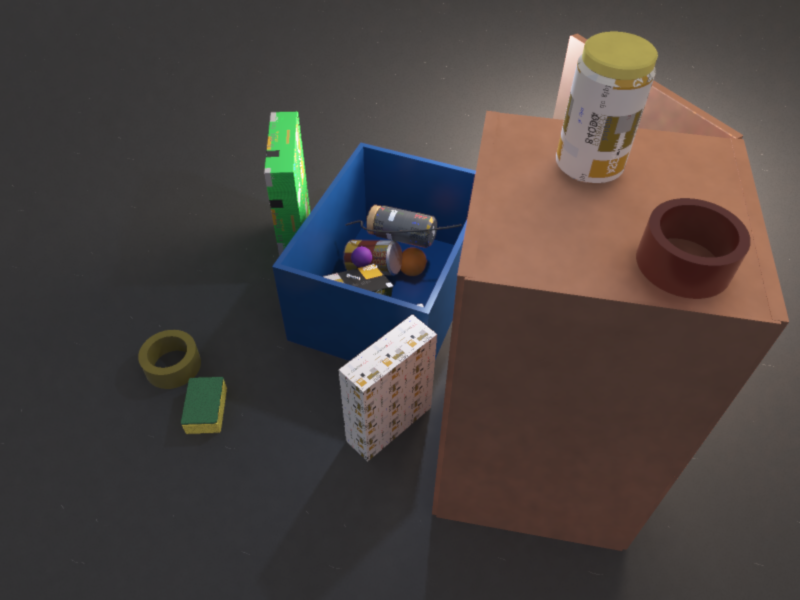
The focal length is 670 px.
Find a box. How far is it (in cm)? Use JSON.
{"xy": [286, 177], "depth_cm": 126.2}
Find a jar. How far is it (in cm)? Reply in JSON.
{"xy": [401, 223], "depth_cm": 138.9}
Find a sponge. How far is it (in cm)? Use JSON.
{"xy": [204, 405], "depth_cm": 122.9}
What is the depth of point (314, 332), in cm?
131.6
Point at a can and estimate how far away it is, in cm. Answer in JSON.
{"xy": [380, 253], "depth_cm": 140.0}
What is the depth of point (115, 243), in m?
1.557
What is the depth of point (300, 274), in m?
1.198
